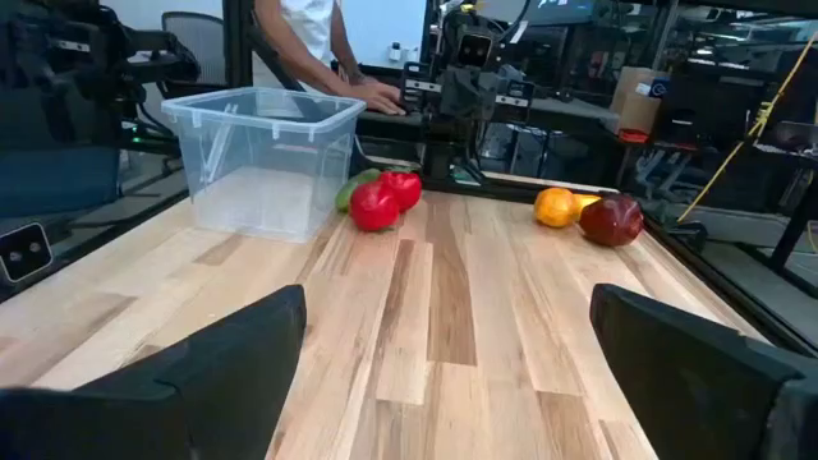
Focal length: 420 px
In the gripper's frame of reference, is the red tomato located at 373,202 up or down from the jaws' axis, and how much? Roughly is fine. down 4 in
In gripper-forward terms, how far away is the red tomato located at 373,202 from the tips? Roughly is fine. roughly 17 in
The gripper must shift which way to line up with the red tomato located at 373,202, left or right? left
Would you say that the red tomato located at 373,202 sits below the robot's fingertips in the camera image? no
